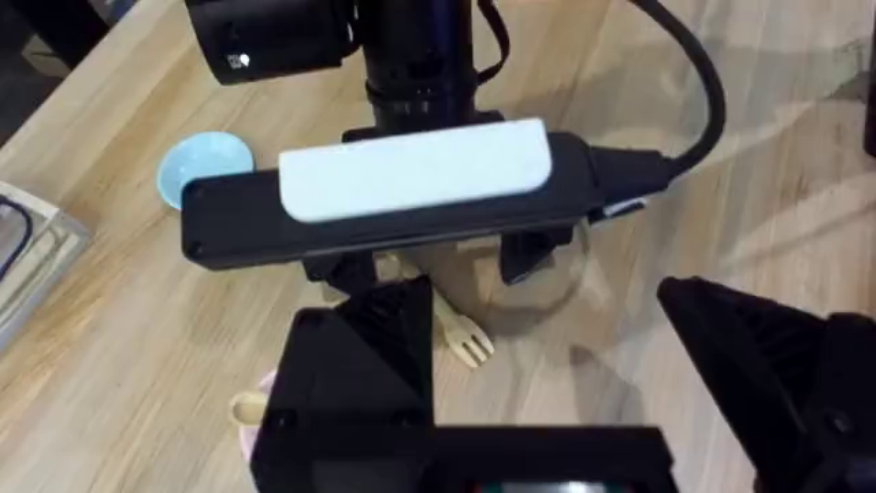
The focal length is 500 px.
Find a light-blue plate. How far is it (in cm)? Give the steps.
Location: (211, 155)
Edge pixels: (156, 187), (243, 142)
Apparent span = sqrt((243 - 156)^2 + (187 - 142)^2) = 98 px
Actual span: about 7.8 cm
Distance from the camera = focal length * actual span / apparent span = 500 * 7.8 / 98 = 39.8 cm
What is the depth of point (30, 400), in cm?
34.9
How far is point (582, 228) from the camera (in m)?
0.40
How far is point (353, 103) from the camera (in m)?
0.46
